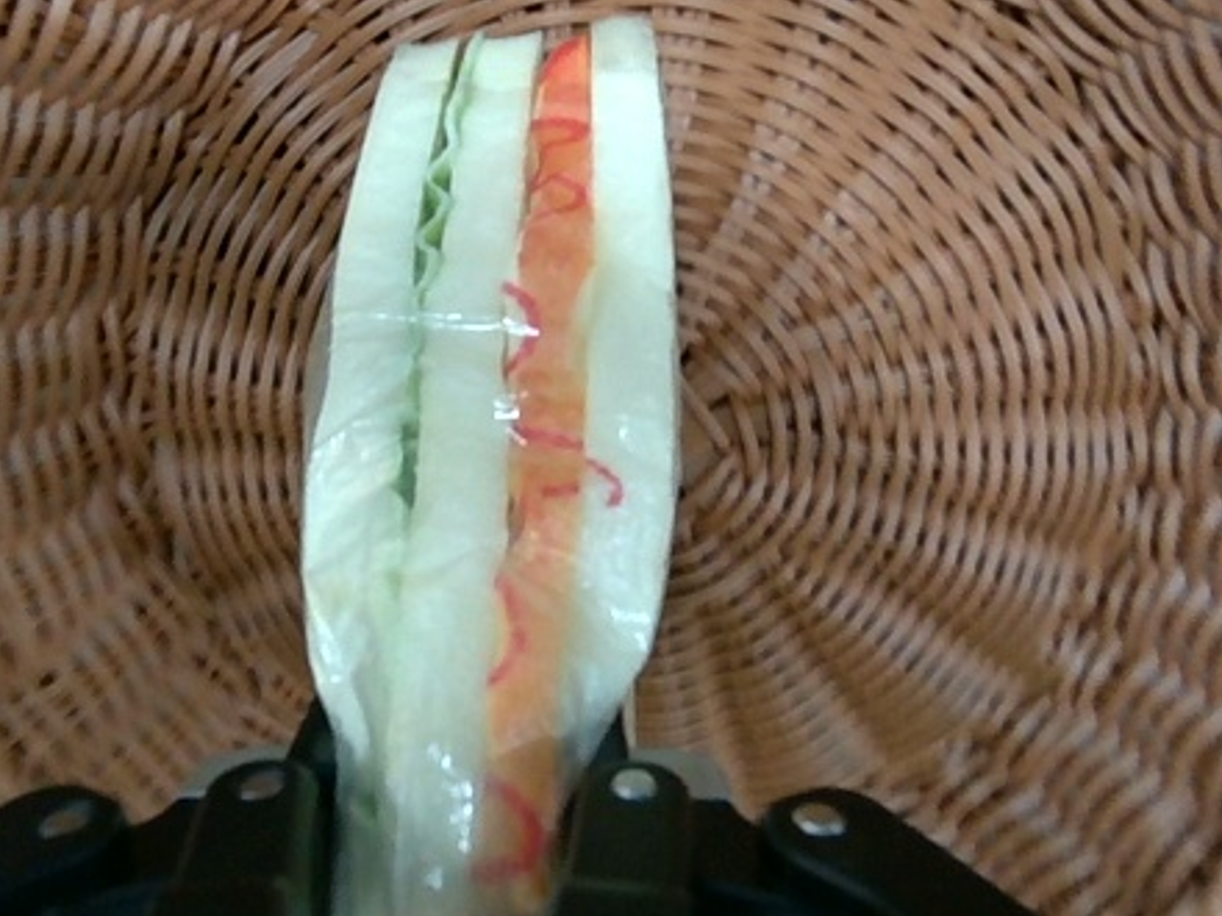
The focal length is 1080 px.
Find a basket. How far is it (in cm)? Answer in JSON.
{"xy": [998, 370], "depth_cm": 21.6}
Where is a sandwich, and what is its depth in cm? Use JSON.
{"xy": [495, 481], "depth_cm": 13.6}
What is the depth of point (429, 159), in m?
0.159
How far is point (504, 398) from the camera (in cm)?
14.1
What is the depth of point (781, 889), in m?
0.105
